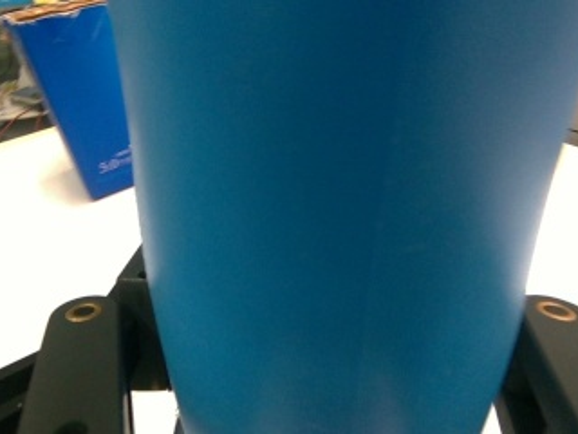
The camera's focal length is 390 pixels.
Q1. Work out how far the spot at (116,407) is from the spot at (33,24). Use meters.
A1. Approx. 0.337m.

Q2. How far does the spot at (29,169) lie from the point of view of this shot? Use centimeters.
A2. Approx. 45.3cm.

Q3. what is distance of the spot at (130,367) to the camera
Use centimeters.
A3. Approx. 7.5cm.

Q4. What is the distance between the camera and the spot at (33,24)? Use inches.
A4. Approx. 11.2in.

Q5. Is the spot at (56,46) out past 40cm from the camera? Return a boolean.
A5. False

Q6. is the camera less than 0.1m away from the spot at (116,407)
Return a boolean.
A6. True

